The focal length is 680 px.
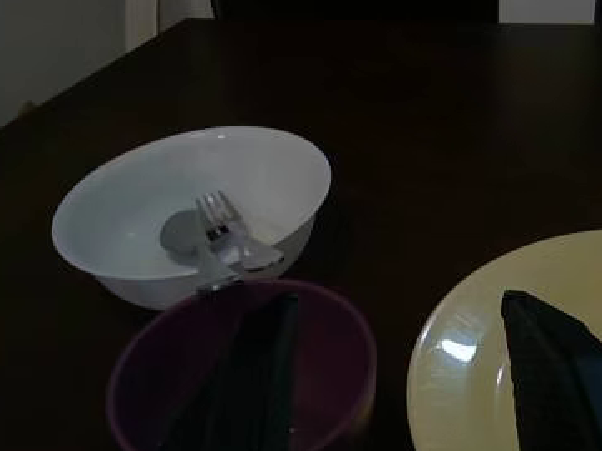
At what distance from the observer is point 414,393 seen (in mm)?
255

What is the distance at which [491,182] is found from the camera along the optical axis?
16.07 inches

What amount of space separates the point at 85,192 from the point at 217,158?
3.18 inches

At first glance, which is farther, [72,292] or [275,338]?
[72,292]

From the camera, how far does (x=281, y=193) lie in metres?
0.393

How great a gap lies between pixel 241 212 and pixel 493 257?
0.147m

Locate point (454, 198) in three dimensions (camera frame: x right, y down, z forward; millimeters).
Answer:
(92, -16, 399)

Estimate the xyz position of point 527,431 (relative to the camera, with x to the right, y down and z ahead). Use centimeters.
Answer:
(3.1, 2.8, 9.1)

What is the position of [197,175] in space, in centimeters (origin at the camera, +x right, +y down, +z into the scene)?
(-6.3, -3.1, 41.4)

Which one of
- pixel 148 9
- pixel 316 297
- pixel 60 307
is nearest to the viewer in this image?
pixel 316 297

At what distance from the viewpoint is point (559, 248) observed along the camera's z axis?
31.2 cm

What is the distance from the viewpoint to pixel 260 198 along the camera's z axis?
0.400 meters

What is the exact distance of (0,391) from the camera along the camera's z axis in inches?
12.56

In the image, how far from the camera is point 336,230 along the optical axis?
385mm

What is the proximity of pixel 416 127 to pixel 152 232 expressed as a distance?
20.4cm

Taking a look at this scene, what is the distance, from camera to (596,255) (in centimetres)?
30.4

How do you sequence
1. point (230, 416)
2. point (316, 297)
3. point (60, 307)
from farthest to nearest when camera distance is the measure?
point (60, 307)
point (316, 297)
point (230, 416)

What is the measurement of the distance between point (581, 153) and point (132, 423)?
323 mm

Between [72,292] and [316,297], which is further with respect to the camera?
[72,292]

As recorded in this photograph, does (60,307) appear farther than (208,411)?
Yes

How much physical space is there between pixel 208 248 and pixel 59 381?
94 millimetres

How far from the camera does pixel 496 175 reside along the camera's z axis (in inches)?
16.33
